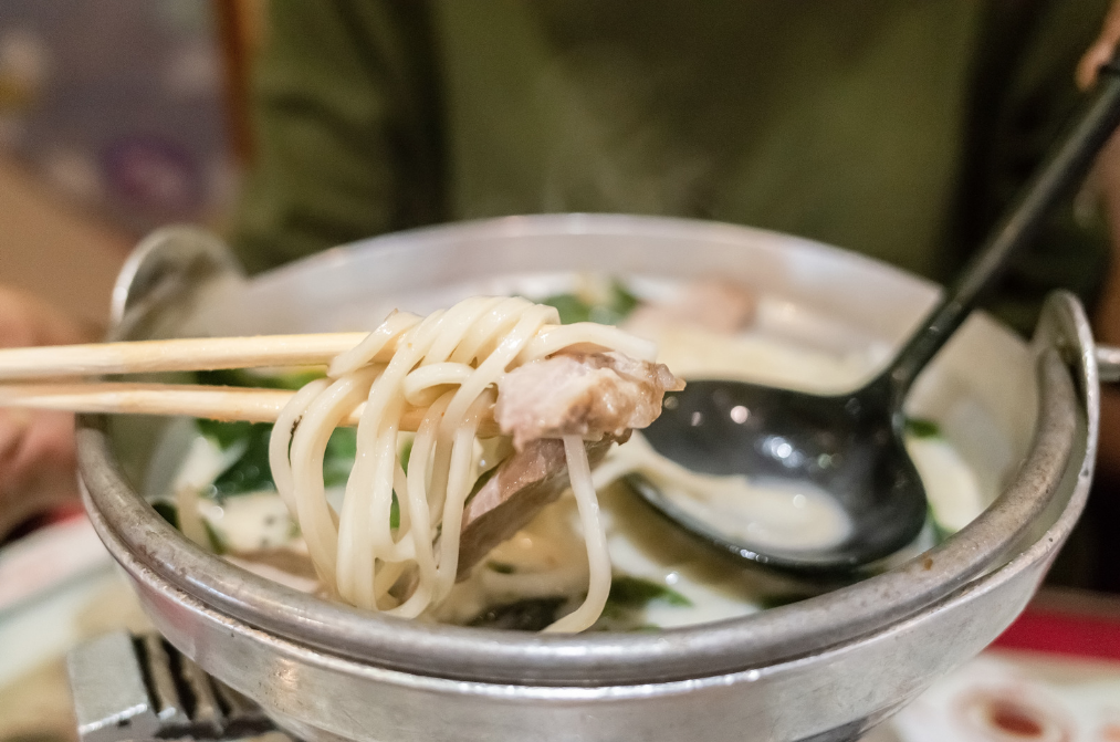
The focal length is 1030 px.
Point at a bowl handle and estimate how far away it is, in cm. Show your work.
Location: (168, 274)
Edge pixels: (110, 311), (223, 242)
Span in the image = √((223 − 110)² + (311 − 242)²) = 132 px
Actual span ≈ 4.2 cm
Depth = focal length × actual span ÷ span in the image = 1030 × 4.2 ÷ 132 = 32.8 cm
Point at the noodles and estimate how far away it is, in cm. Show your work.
Location: (437, 459)
Edge pixels: (316, 570), (554, 311)
Span in the image = √((554 − 316)² + (570 − 311)²) = 352 px
Actual span ≈ 8.1 cm
Depth = focal length × actual span ÷ span in the image = 1030 × 8.1 ÷ 352 = 23.7 cm
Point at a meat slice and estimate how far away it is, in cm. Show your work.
Location: (582, 397)
Edge pixels: (494, 410), (682, 384)
Span in the image = √((682 − 494)² + (410 − 384)²) = 190 px
Actual span ≈ 4.0 cm
Depth = focal length × actual span ÷ span in the image = 1030 × 4.0 ÷ 190 = 21.7 cm
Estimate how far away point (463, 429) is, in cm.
23.0
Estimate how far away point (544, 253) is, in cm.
42.2
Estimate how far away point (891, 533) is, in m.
0.282
